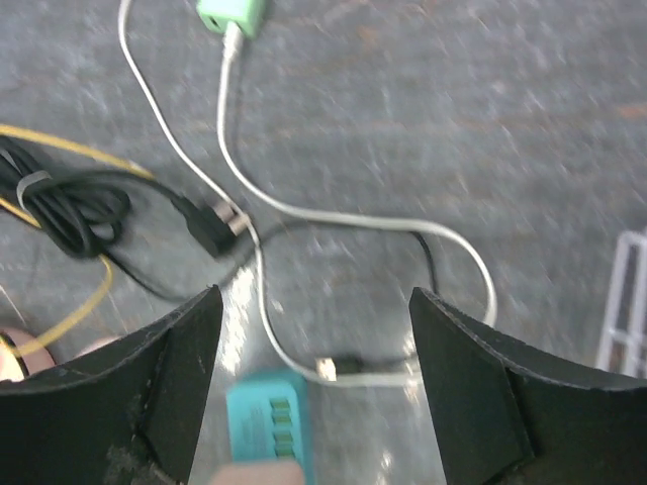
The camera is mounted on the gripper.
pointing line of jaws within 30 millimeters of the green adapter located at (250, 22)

No

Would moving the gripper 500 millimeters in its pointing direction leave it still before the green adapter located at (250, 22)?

No

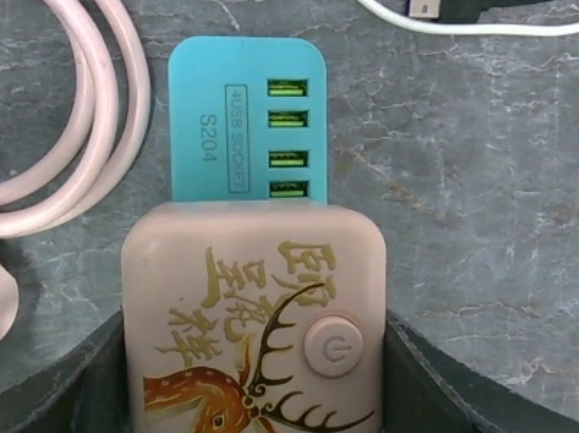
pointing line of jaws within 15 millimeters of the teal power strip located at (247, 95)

No

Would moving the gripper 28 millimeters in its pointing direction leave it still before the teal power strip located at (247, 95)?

Yes

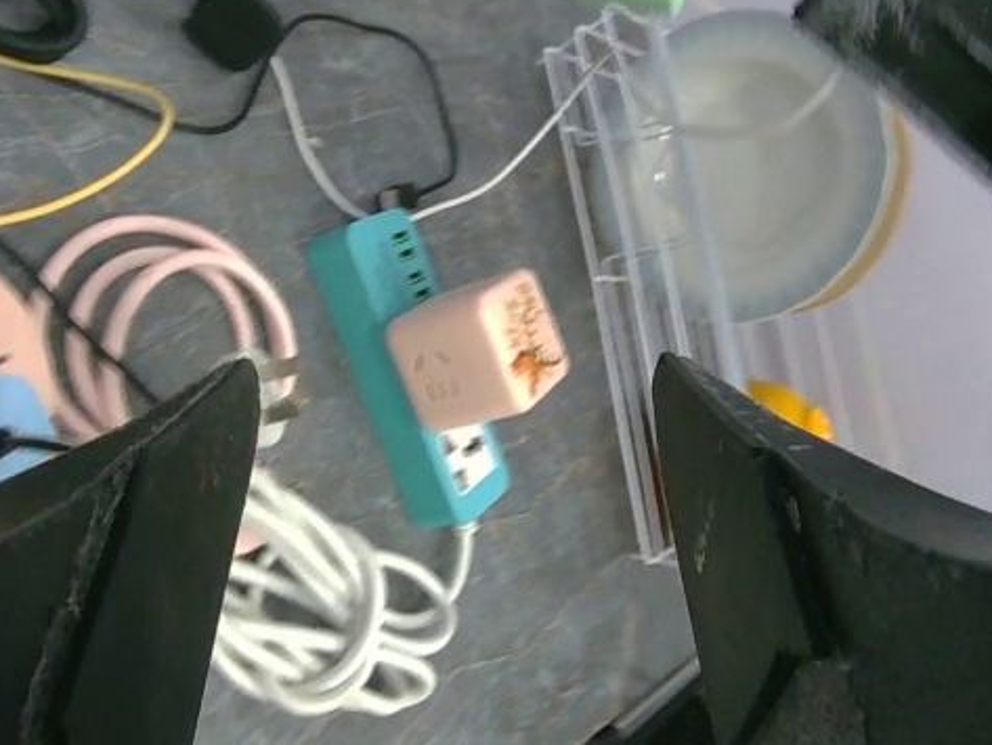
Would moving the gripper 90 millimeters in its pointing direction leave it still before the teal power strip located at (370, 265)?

Yes

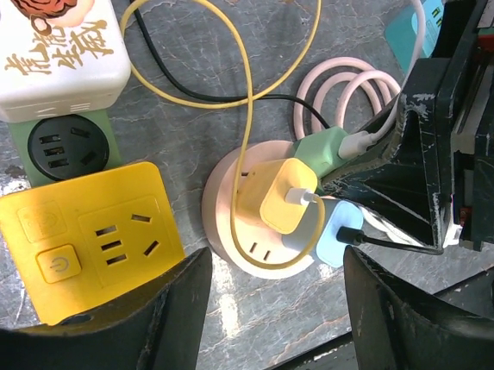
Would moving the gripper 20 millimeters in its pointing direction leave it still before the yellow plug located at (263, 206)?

Yes

